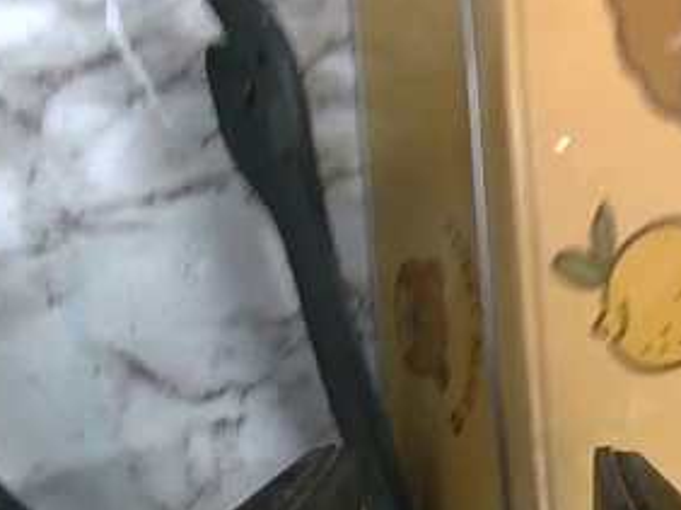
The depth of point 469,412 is 17.5 cm.
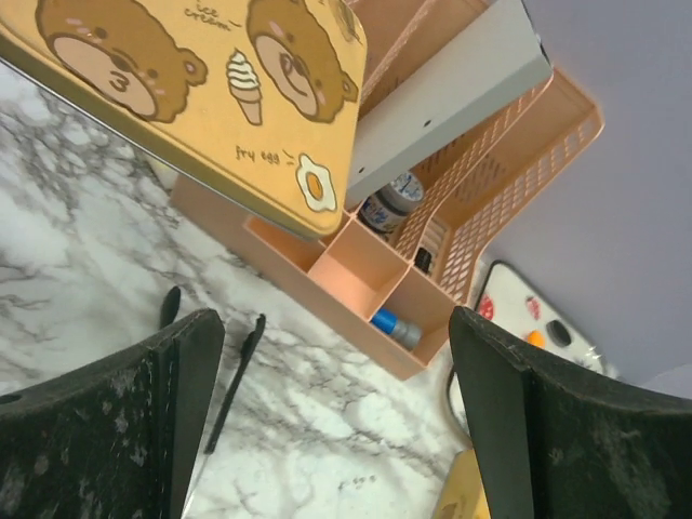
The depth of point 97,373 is 8.9 cm.
